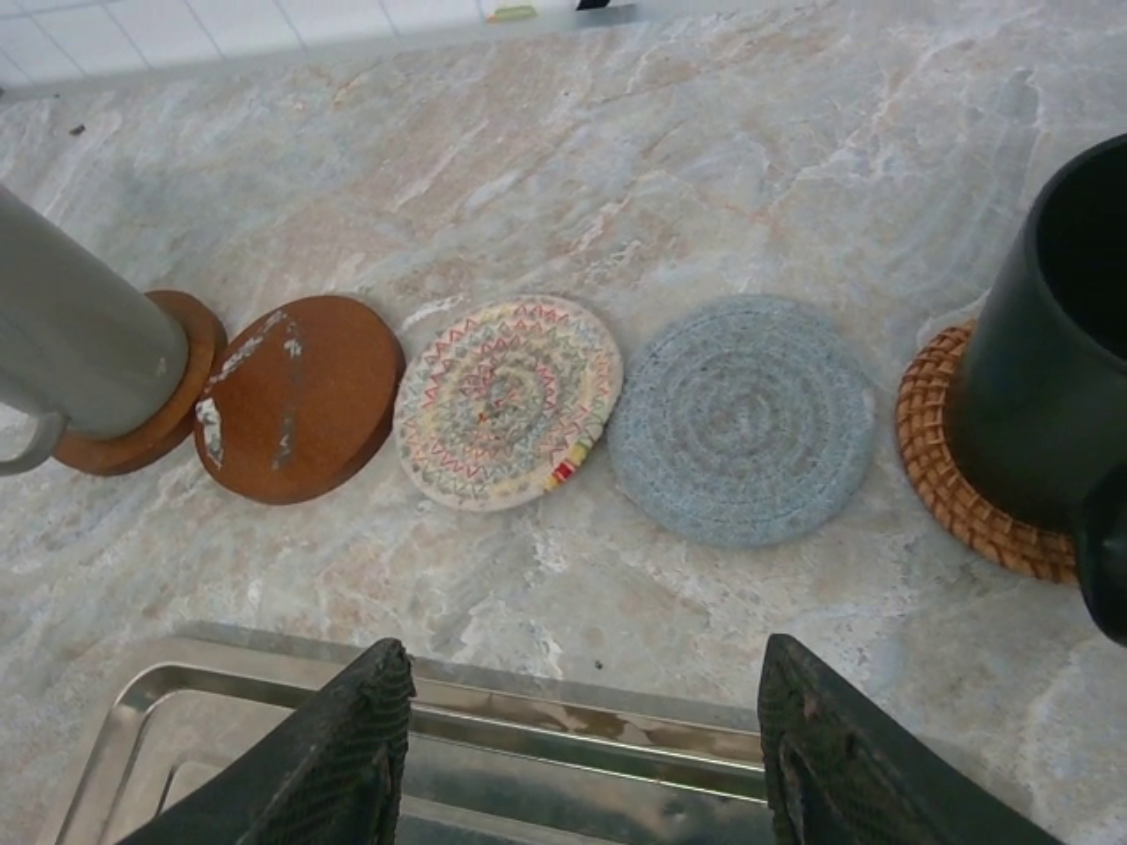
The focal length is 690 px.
grip width for the brown coaster located at (300, 396) ... 11 centimetres
closer one (the grey cup located at (71, 335), the black cup located at (1057, 388)) ... the black cup
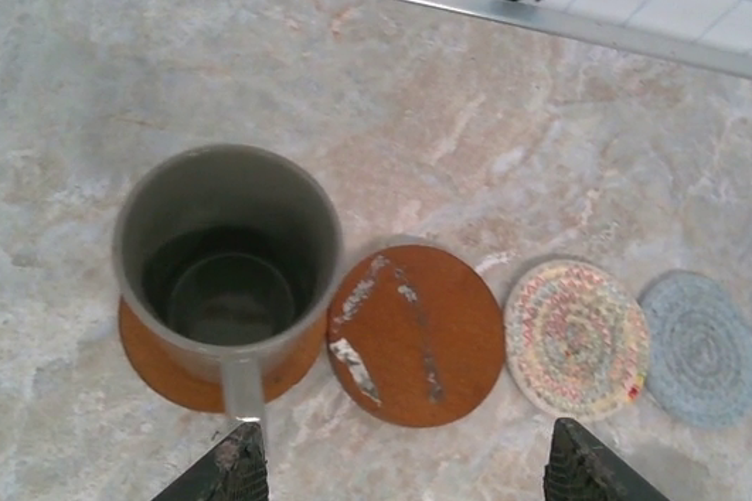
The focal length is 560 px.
grip width for the scuffed wooden coaster located at (414, 336) ... 11 centimetres
closer one (the grey mug located at (228, 258), the multicoloured woven coaster located at (578, 337)) ... the grey mug
